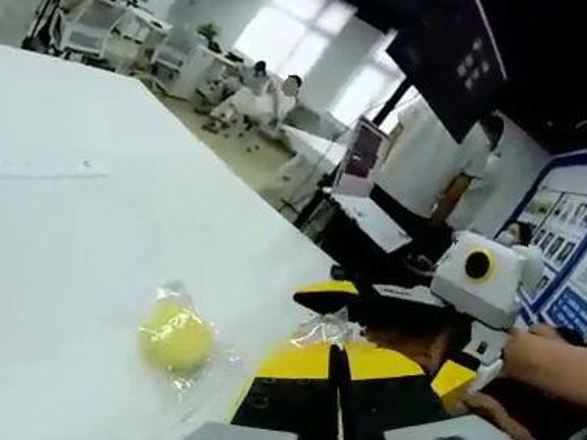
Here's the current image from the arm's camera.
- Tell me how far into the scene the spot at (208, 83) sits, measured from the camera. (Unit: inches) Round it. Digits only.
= 165
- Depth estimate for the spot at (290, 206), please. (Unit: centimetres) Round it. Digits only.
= 318
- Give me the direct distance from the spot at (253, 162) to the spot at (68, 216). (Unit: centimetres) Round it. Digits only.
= 342
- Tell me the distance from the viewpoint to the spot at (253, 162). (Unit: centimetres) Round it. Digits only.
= 375
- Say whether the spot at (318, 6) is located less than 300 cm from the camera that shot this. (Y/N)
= N
